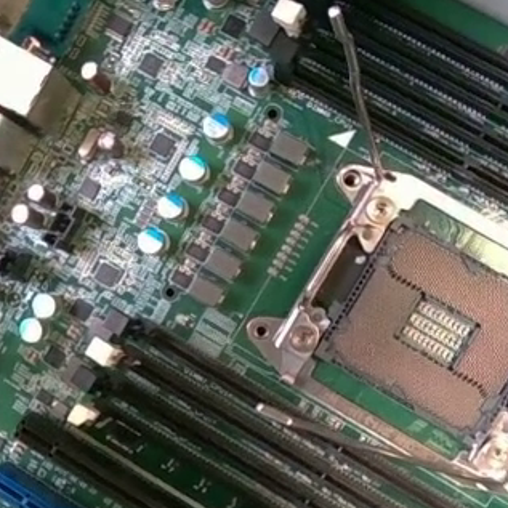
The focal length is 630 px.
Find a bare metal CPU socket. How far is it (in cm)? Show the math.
Pixel: (435, 329)
Edges: (401, 399), (478, 262)
Apparent size = √((478 − 401)² + (399 − 262)²) = 157 px
Physical size ≈ 4.9 cm
Distance = focal length × physical size ÷ apparent size = 630 × 4.9 ÷ 157 = 19.7 cm
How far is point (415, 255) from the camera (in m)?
0.199
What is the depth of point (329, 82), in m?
0.197
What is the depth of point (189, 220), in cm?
20.9
